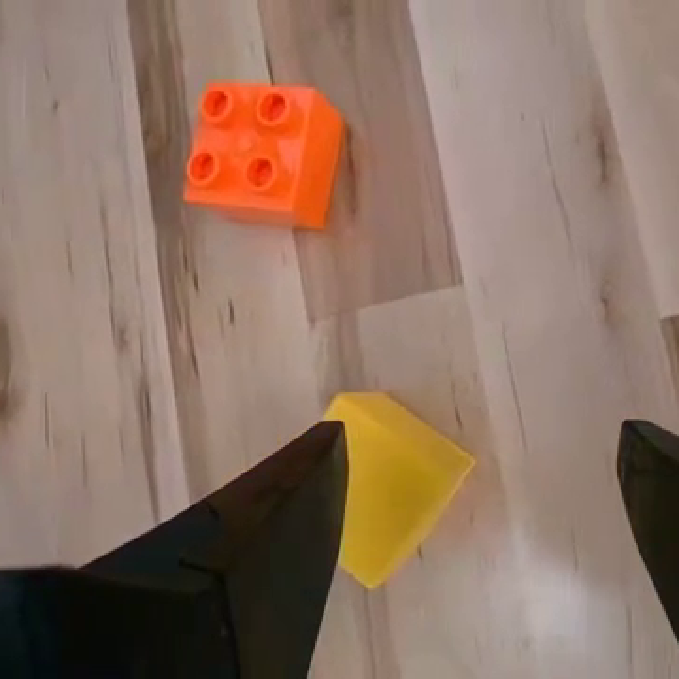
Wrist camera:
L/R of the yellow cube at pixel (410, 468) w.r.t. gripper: Left.
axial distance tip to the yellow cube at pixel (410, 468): 1.3 centimetres.
